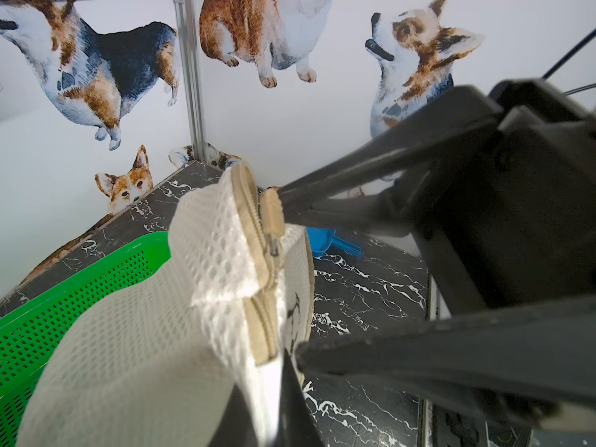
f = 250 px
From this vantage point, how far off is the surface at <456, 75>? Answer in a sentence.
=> Measured from the camera, the surface at <456, 75> is 47.1 centimeters away.
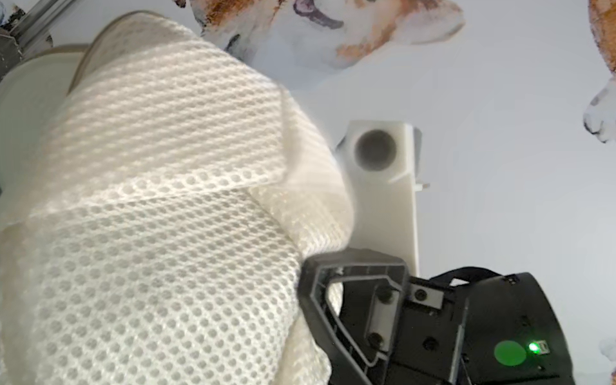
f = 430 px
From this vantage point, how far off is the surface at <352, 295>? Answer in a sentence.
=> Measured from the camera, the surface at <352, 295> is 25.3 centimeters away.
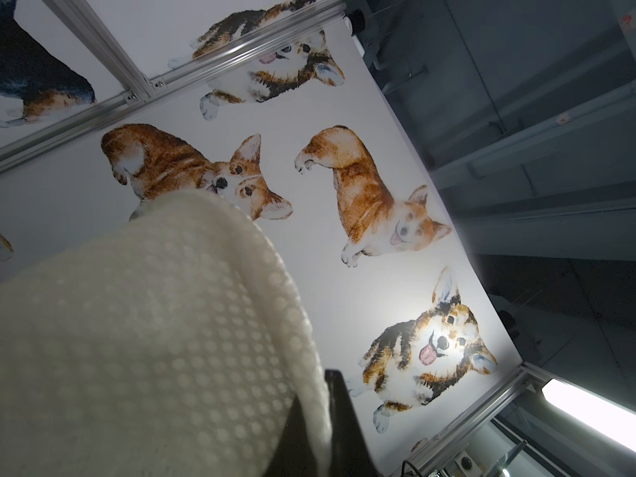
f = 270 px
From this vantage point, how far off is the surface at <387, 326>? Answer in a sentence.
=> Measured from the camera, the surface at <387, 326> is 68.6 centimeters away.
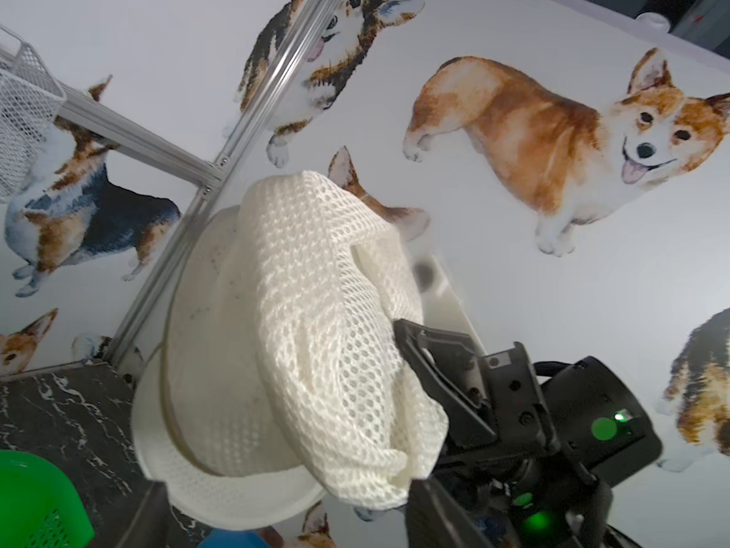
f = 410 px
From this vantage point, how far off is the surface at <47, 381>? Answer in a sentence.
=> Measured from the camera, the surface at <47, 381> is 61.1 centimeters away.
